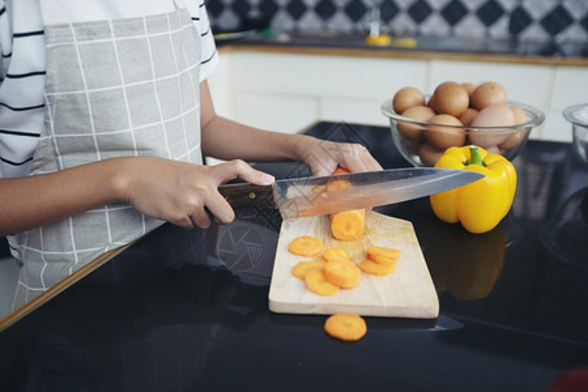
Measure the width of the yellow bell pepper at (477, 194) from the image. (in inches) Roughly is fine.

3

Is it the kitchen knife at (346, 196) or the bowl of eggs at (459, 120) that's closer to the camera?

kitchen knife

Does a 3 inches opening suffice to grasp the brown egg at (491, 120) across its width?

Yes

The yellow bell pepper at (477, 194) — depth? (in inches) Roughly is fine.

29

